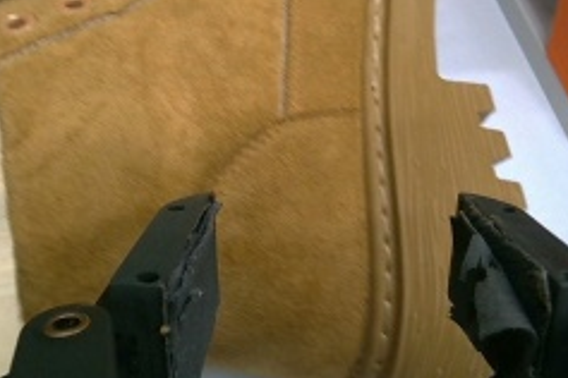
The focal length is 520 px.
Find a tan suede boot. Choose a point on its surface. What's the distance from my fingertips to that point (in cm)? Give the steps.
Where the fingertips would meet: pixel (336, 242), depth ~ 11.4 cm
Tan suede boot: pixel (209, 63), depth ~ 14.4 cm
Ahead = object depth - fingertip depth = 14.4 - 11.4 = 3.0 cm
Right of the fingertips ~ -3.2 cm
Down from the fingertips ~ -4.8 cm
Straight-line distance = sqrt(ahead**2 + right**2 + down**2) = sqrt(3.0**2 + (-3.2)**2 + (-4.8)**2) = 6.5 cm
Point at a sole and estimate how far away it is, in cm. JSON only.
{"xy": [434, 154], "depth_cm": 15.0}
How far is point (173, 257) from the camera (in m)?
0.079
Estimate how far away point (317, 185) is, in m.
0.141
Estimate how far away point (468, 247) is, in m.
0.095
